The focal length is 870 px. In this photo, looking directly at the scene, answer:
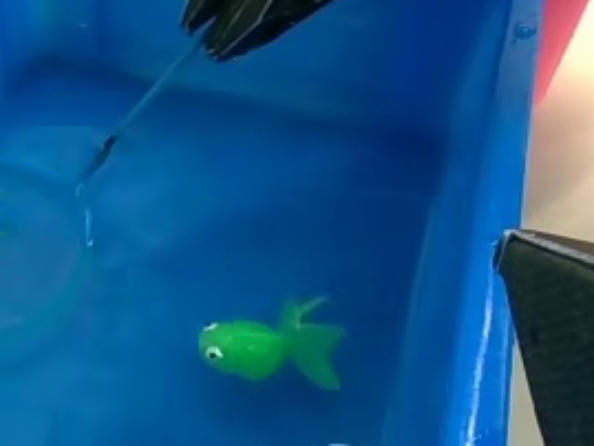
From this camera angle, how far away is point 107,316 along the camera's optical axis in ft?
0.799

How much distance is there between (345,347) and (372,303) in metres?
0.019

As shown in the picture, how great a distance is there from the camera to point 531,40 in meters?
0.231

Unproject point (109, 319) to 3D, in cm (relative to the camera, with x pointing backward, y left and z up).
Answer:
(-24.3, 5.4, -2.7)

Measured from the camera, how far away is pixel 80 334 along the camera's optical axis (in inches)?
9.33

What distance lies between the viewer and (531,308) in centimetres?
9.7

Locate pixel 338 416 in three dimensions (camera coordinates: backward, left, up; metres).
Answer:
(-0.220, -0.010, -0.049)

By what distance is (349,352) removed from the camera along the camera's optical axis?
0.775 feet

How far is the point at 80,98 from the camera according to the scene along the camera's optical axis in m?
0.321

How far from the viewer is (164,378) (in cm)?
22.4

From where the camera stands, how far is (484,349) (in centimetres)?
15.7

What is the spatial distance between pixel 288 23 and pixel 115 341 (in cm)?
10.6

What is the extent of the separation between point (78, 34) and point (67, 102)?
2.5cm

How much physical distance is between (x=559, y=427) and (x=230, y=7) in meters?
0.202

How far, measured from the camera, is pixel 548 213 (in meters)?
0.334

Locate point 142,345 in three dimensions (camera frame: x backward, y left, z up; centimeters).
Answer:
(-23.3, 4.3, -3.3)
